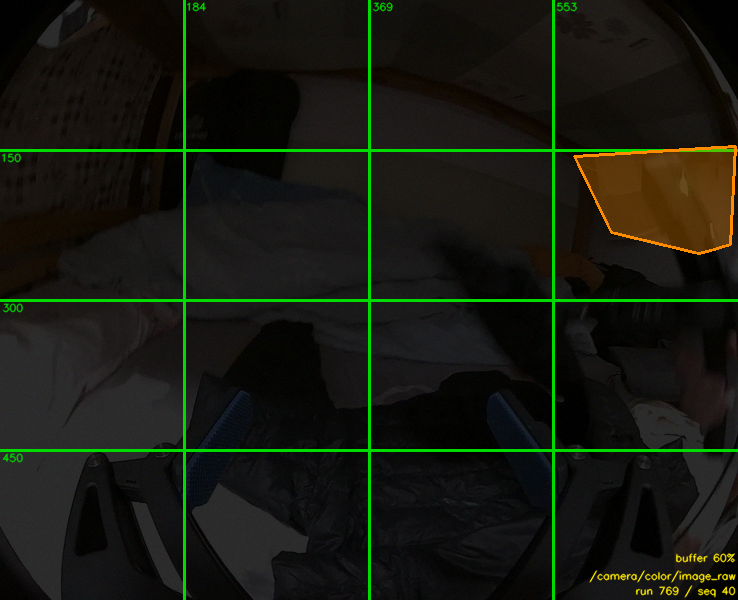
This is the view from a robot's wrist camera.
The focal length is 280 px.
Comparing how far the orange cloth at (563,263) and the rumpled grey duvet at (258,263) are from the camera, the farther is the orange cloth.
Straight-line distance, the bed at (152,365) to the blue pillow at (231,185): twenty-eight inches.
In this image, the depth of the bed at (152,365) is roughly fifteen inches.
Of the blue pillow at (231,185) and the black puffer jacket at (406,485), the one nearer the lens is the black puffer jacket.
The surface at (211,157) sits thirty-three inches from the camera.
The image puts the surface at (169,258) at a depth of twenty-two inches.
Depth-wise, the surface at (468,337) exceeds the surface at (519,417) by twenty inches.
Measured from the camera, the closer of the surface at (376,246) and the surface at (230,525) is the surface at (230,525).
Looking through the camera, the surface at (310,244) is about twenty-six inches away.
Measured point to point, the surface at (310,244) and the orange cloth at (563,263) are forty-two inches apart.
